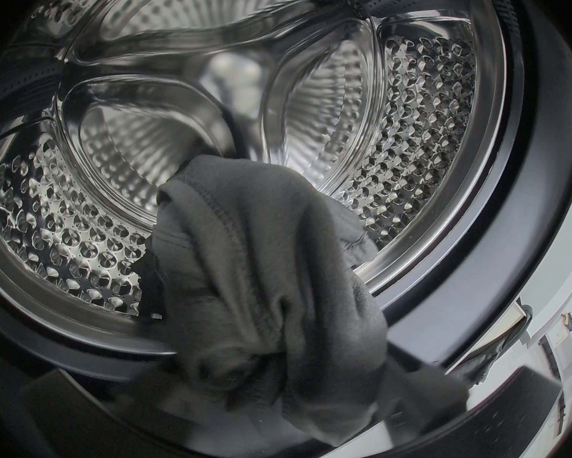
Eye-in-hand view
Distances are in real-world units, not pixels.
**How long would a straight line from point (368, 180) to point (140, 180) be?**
358 millimetres

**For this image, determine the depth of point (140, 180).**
196 millimetres

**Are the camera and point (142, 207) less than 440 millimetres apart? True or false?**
true

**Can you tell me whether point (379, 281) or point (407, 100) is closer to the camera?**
point (379, 281)

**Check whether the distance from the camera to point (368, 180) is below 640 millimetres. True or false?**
true

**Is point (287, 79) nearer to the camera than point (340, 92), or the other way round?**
point (287, 79)

